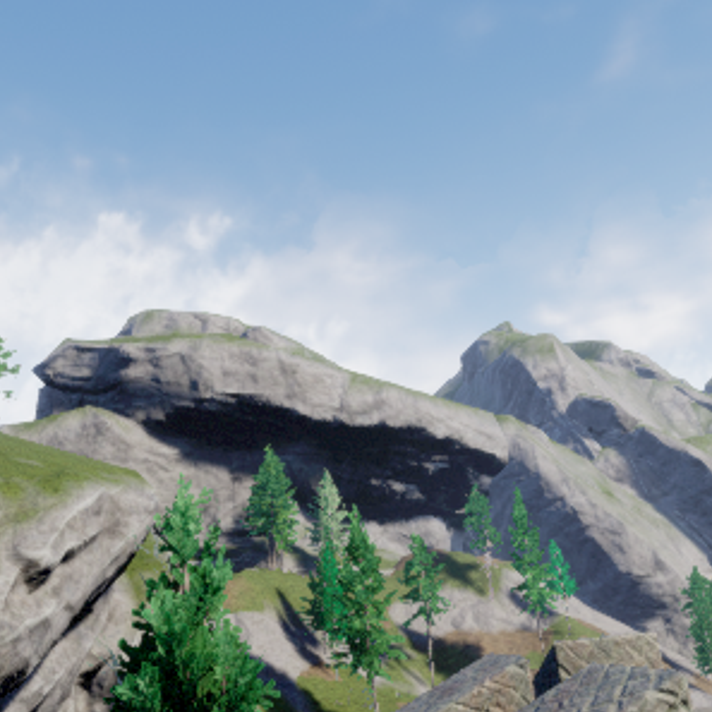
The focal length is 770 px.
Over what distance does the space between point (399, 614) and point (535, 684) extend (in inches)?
2896

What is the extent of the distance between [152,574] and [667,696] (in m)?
55.8

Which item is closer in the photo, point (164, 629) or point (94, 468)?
point (164, 629)

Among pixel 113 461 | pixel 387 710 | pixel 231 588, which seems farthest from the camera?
pixel 113 461

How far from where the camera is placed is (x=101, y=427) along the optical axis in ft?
258

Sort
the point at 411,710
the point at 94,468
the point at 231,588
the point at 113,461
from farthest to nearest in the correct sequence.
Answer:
the point at 113,461 > the point at 231,588 > the point at 94,468 > the point at 411,710

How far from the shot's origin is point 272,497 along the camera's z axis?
77619 mm

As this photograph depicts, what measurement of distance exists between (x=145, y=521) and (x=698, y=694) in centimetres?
5651

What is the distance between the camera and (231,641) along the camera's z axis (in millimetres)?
8076

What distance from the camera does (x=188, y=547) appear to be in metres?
8.63

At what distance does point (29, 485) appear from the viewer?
42.4 metres

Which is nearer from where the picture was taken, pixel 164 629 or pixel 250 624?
pixel 164 629

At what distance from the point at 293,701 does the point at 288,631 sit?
961cm

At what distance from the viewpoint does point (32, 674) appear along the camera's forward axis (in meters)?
40.1

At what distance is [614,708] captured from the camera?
14.5 feet

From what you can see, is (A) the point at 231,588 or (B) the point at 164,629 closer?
(B) the point at 164,629

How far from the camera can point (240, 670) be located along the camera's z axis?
789cm

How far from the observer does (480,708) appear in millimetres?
7039

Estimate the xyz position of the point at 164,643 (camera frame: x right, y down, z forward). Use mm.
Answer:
(-2020, 3021, 8009)

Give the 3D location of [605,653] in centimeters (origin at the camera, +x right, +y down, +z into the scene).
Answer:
(310, 374, 976)

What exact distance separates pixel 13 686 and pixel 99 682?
14.2 m

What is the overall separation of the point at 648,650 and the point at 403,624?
2610 inches

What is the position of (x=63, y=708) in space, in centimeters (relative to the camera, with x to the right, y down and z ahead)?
(-1724, 2076, 4487)
